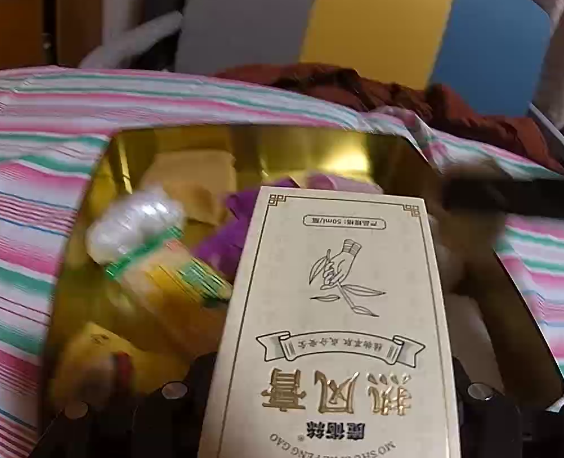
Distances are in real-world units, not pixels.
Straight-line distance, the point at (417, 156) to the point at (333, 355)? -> ~26.1 centimeters
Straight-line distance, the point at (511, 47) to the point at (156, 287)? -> ~113.6 centimeters
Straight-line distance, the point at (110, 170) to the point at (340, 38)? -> ~82.3 centimeters
